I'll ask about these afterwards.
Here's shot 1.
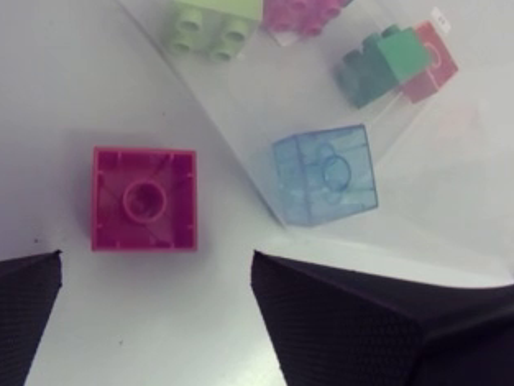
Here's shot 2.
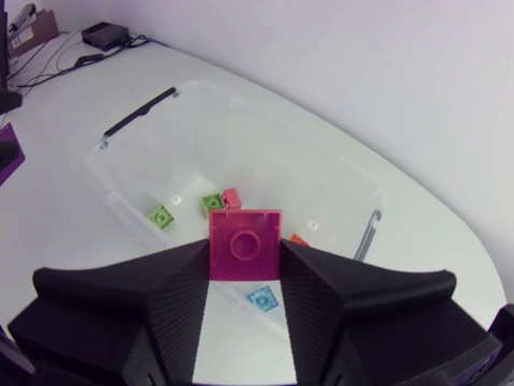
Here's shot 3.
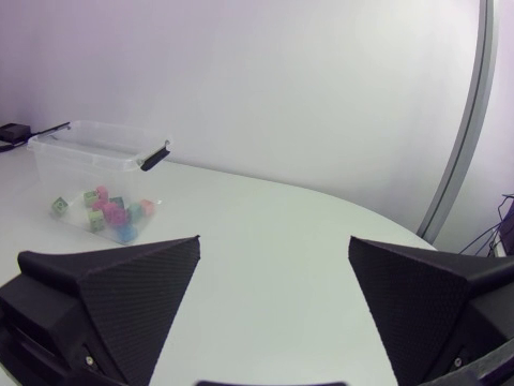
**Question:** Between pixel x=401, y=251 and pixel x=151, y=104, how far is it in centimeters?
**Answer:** 83.8cm.

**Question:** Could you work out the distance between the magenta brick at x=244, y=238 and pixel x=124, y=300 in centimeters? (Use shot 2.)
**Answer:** 6.7cm.

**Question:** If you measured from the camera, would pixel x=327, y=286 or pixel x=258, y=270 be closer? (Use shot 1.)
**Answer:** Pixel x=327, y=286.

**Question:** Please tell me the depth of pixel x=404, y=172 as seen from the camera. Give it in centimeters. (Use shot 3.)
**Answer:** 78.2cm.

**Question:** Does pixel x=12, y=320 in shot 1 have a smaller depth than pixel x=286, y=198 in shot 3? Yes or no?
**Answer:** Yes.

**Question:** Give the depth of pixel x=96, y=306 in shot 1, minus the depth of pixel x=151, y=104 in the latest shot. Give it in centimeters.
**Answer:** -61.3cm.

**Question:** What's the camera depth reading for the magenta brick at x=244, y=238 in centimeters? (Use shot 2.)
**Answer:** 10.2cm.

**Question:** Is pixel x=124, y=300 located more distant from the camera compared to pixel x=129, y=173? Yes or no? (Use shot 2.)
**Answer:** No.

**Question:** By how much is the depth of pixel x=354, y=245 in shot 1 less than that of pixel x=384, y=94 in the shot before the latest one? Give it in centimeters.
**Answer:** 26.9cm.

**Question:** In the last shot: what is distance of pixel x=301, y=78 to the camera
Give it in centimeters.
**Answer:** 67.3cm.

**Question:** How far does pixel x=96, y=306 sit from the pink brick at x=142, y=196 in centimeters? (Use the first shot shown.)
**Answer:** 4.5cm.

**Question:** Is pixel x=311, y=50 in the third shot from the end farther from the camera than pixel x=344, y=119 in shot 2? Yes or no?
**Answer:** No.

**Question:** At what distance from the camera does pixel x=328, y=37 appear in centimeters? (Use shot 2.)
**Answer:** 41.1cm.

